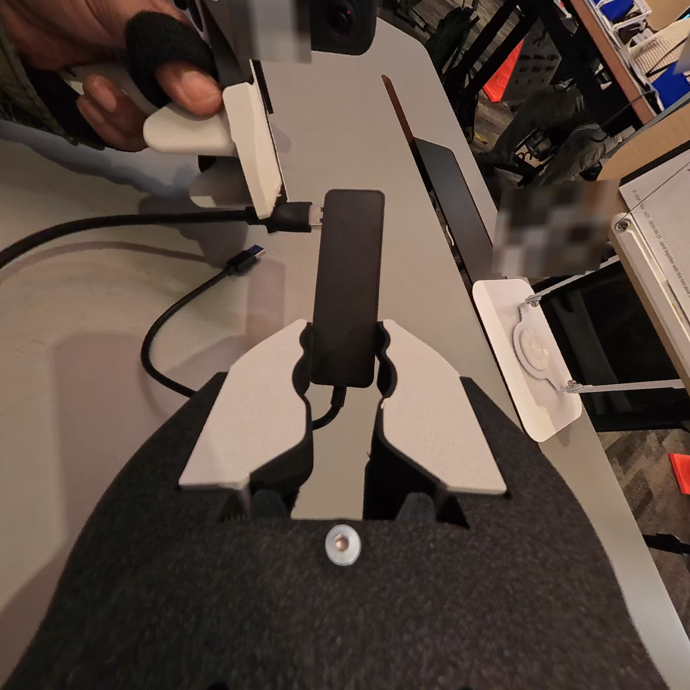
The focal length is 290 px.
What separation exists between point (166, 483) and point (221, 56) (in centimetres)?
17.5

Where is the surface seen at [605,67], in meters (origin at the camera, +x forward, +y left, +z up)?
(1.203, -1.083, 1.153)

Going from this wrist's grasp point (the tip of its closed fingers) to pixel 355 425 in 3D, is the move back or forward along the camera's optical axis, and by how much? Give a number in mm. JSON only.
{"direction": "forward", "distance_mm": 108}

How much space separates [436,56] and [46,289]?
9.106 feet

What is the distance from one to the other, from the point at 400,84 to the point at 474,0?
4333 millimetres

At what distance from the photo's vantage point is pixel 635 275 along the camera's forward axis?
28.1 centimetres

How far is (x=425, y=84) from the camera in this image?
1.734ft

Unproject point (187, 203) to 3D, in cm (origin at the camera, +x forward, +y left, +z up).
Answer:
(23.8, 13.0, 11.7)

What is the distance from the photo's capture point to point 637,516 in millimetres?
1834

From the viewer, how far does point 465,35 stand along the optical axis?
1.883 metres

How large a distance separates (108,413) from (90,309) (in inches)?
2.67

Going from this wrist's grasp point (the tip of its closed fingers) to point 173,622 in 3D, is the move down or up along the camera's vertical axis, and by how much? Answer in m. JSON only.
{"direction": "down", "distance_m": 0.048}

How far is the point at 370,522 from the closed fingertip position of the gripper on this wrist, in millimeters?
100

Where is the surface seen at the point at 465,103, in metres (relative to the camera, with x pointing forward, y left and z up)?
(1.991, -0.827, 1.660)

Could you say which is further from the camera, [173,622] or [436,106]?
[436,106]

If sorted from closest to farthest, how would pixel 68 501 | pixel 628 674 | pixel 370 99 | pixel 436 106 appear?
1. pixel 628 674
2. pixel 68 501
3. pixel 370 99
4. pixel 436 106

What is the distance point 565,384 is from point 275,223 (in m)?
0.476

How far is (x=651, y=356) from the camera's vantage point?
81.4 cm

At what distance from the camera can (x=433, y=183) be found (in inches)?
17.21

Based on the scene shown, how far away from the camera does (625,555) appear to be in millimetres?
385

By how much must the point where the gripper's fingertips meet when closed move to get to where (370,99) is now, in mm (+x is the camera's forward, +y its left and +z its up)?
(279, -37, 349)

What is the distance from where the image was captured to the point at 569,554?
0.052 meters

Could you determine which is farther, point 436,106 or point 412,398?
point 436,106

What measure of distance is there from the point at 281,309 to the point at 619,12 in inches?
89.05

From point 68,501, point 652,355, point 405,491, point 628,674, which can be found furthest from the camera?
point 652,355

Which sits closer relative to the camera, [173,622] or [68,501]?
[173,622]

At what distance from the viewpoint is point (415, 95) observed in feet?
1.628
